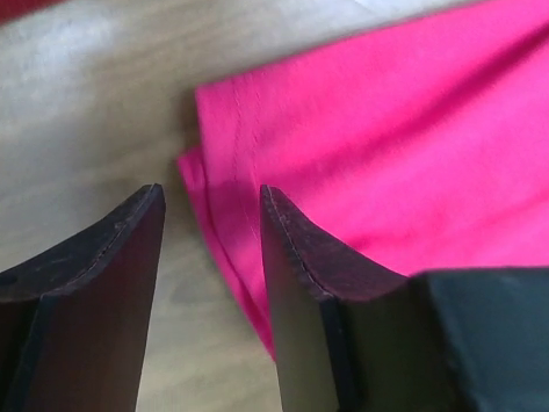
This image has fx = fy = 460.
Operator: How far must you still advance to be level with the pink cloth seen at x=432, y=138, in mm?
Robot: 24
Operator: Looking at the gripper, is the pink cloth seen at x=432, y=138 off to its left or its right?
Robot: right
